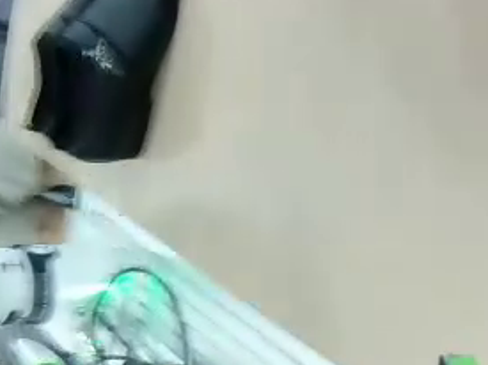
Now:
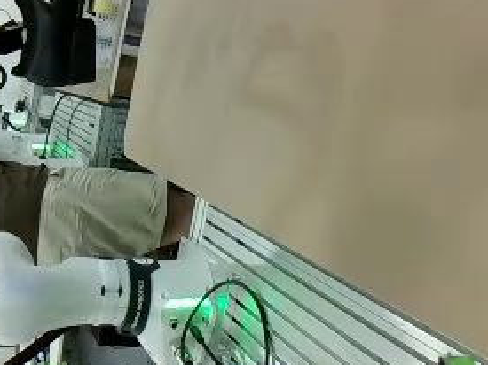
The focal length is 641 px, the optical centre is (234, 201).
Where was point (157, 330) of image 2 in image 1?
[62, 318]
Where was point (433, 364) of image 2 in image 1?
out of view
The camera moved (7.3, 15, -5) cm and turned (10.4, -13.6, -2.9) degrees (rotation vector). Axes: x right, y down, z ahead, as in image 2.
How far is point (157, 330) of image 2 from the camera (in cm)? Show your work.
Same point in image 1: (62, 318)
Lens distortion: too large to triangulate
Depth ~ 102.8 cm
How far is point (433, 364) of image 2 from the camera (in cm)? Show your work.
Same point in image 1: out of view, so can't triangulate
Depth ~ 61.3 cm
